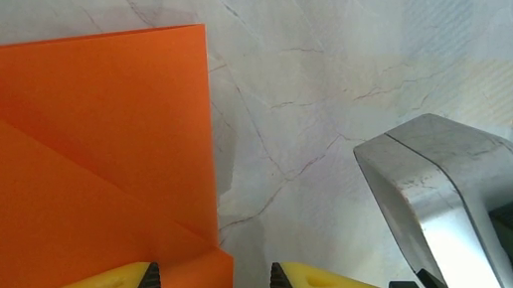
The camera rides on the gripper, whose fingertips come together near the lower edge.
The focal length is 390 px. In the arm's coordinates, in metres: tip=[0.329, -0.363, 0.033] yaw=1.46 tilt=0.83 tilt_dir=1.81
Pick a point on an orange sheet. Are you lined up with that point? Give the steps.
Orange sheet: at (56, 157)
Spot straight below the gripper: (185, 266)
Error right in the image ≈ -0.031 m
Error up in the image ≈ 0.034 m
Image right, in the arm's axes = (cos(yaw), sin(yaw)) = (cos(1.46), sin(1.46)) = (0.111, 0.994)
Image up, in the arm's axes = (-sin(yaw), cos(yaw)) = (-0.994, 0.111)
Move = error right × image right + error up × image up = -0.031 × (0.111, 0.994) + 0.034 × (-0.994, 0.111) = (-0.037, -0.027) m
New position = tip + move = (0.329, -0.363) + (-0.037, -0.027) = (0.292, -0.390) m
Length of the move = √((-0.037)² + (-0.027)²) = 0.046 m
Lined up (within 0.02 m)? 0.046 ≥ 0.02, so no
